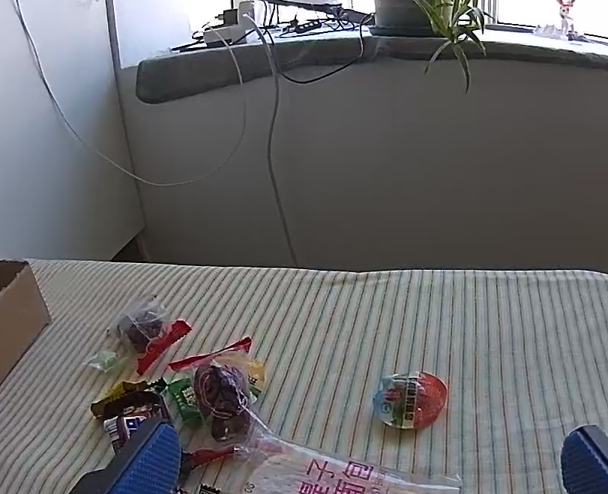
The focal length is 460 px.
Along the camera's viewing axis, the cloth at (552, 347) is 304 millimetres out.
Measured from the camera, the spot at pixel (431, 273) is 401 millimetres away.
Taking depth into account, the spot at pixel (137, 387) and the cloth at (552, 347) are 298 millimetres apart.
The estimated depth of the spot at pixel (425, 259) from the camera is 757 millimetres.
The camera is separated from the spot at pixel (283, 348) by 340 millimetres.
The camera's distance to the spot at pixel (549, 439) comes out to 234 millimetres.
